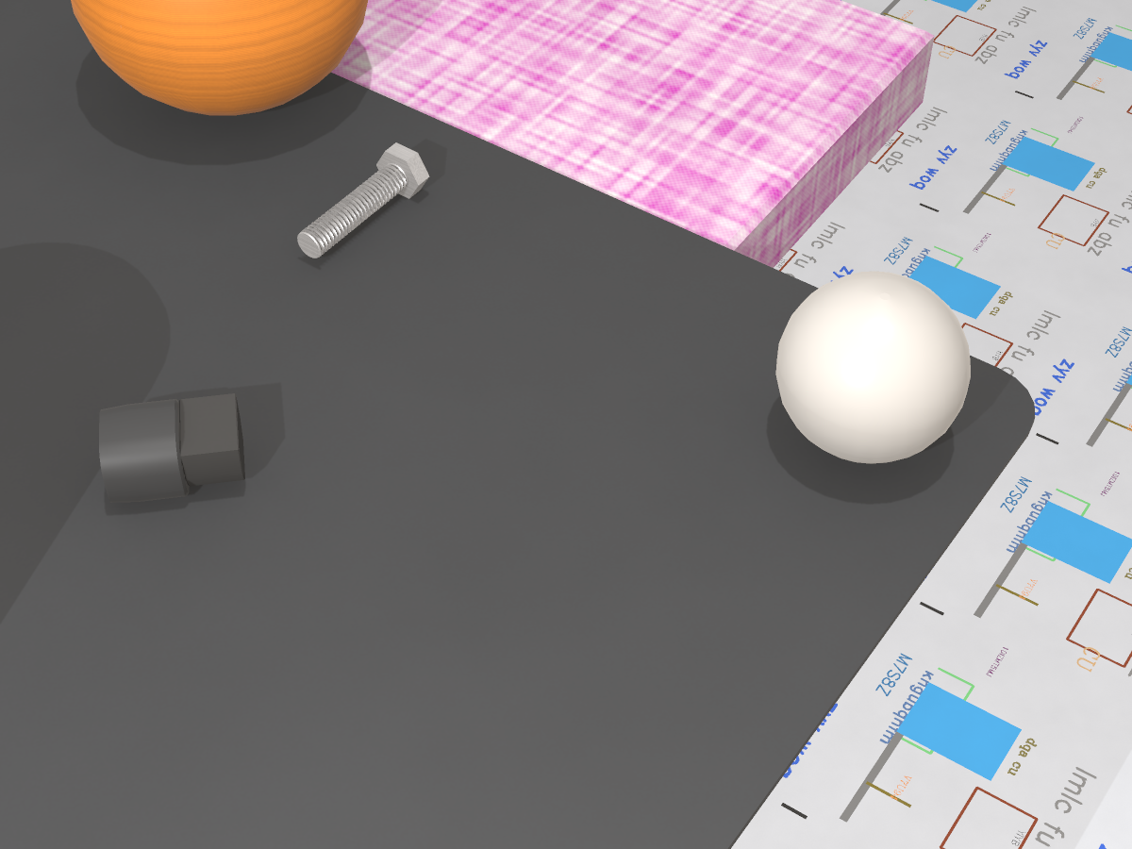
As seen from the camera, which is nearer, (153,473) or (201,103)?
(153,473)

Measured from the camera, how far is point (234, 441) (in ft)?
1.322

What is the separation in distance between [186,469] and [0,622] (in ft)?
0.165

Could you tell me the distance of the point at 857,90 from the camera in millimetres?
521

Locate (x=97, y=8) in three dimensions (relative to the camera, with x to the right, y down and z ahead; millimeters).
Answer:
(-119, -106, 468)

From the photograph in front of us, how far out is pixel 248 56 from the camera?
46.8 centimetres

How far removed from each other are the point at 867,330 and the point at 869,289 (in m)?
0.011

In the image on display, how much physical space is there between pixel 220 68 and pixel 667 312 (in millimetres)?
130

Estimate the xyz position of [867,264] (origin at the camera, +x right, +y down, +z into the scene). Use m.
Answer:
(0.247, -0.131, 1.506)

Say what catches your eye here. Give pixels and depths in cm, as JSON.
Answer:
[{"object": "ball", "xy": [873, 367], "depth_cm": 38.9}]

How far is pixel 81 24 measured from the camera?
1.581 ft

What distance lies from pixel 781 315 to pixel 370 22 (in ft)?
0.557

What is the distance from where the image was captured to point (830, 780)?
1.166m

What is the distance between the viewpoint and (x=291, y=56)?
474mm

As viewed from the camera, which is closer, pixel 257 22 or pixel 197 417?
pixel 197 417

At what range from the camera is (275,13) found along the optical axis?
46.4cm

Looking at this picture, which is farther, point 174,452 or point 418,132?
point 418,132

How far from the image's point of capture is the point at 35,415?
429mm
